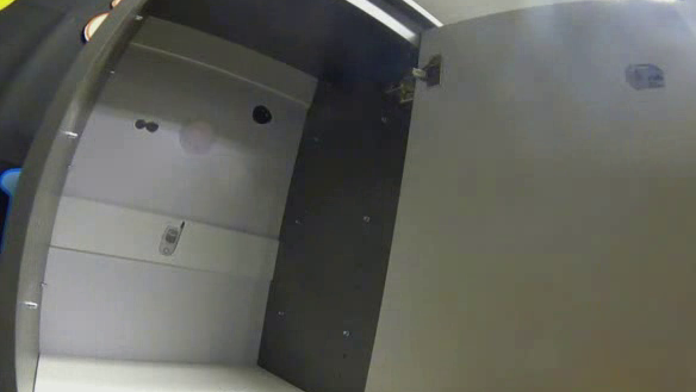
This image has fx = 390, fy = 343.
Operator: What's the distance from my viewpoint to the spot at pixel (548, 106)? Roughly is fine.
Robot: about 34 centimetres
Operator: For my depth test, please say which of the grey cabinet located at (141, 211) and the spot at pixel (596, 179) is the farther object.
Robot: the grey cabinet located at (141, 211)
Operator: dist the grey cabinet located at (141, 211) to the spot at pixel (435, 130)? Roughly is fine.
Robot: about 42 centimetres
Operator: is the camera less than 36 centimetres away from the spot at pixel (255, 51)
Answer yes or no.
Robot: no
